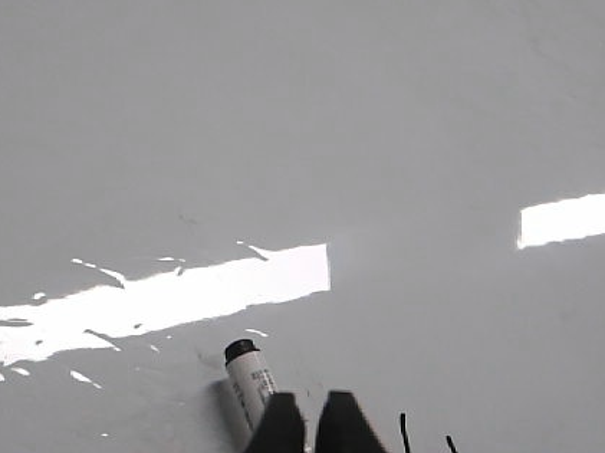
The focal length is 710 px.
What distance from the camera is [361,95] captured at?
42.5cm

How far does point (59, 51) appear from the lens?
35.9cm

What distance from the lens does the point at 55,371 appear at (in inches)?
11.04

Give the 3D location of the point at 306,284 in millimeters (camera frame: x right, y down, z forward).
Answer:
(2, 28, 343)

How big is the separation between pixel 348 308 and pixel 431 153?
127 mm

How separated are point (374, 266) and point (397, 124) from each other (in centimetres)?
10.4

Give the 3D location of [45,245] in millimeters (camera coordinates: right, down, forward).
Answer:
(-110, 8, 306)

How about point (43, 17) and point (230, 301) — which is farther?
point (43, 17)

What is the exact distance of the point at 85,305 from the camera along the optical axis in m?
0.298

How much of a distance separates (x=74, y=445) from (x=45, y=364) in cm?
3.4

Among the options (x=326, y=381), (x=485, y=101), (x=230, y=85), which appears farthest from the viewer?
(x=485, y=101)

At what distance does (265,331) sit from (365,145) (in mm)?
137

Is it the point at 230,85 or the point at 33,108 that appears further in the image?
the point at 230,85

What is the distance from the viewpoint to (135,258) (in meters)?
0.318

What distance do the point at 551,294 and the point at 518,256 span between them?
0.027 metres

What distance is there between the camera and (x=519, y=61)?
0.505 meters

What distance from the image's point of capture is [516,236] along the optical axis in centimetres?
41.2

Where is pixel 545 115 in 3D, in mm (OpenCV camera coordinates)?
(165, -75, 483)

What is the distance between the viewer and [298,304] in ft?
1.099

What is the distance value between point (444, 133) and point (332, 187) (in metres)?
0.098

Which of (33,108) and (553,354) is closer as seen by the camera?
(33,108)

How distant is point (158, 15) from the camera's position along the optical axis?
1.299 feet

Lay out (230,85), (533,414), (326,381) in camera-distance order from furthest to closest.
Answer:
(230,85) > (533,414) > (326,381)
